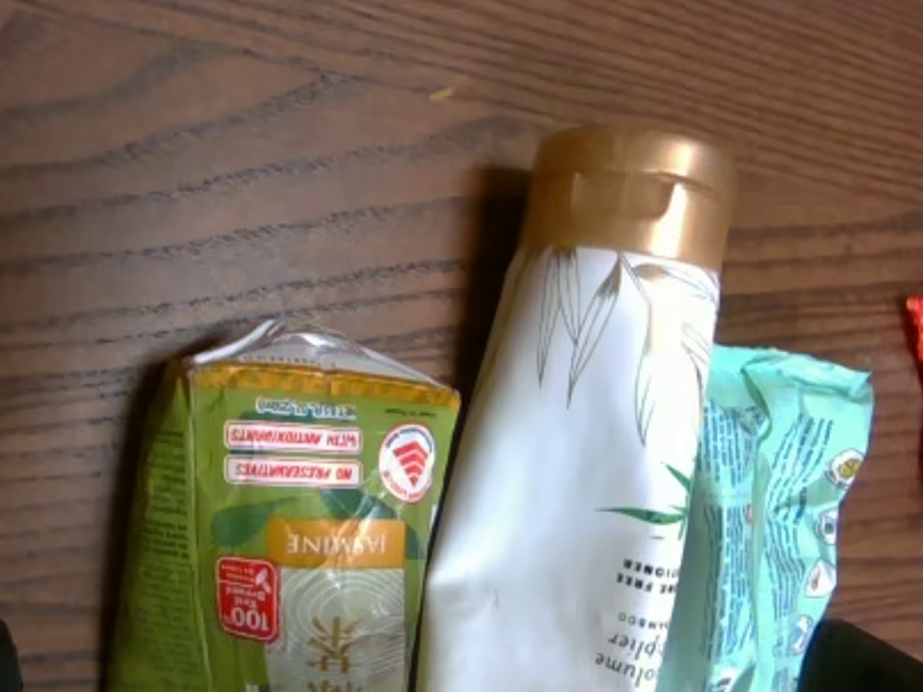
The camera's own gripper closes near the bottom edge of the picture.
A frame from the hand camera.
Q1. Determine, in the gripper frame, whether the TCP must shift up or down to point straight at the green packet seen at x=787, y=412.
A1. Down

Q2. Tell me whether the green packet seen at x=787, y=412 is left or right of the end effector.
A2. Right

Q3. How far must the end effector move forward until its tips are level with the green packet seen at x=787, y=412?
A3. Approx. 113 mm

